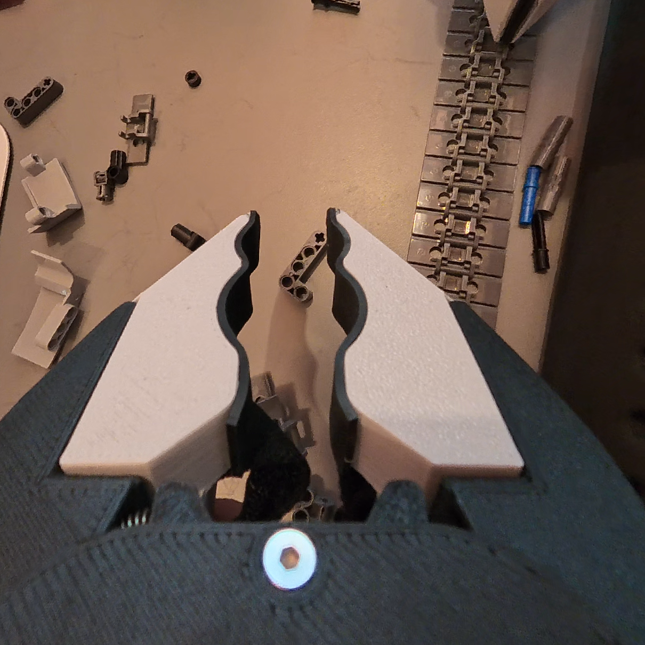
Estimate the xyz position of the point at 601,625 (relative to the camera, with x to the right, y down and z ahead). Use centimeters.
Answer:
(2.8, 3.0, 5.1)

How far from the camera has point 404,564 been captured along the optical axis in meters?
0.05

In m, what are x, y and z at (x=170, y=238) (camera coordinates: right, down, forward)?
(-0.076, -0.043, 0.204)

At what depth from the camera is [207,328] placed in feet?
0.28

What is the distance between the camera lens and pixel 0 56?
223mm

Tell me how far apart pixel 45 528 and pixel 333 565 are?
0.122ft

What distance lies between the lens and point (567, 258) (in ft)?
0.55

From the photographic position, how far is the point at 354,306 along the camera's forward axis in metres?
0.10

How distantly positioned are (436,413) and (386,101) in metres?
0.17

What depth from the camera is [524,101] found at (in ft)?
0.59

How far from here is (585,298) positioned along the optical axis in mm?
162

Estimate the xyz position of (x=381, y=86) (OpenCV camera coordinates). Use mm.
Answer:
(28, -112, 190)

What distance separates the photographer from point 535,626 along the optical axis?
5.1cm

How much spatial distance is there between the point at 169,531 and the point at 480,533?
0.04 meters

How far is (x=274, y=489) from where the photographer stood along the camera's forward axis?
0.19 meters
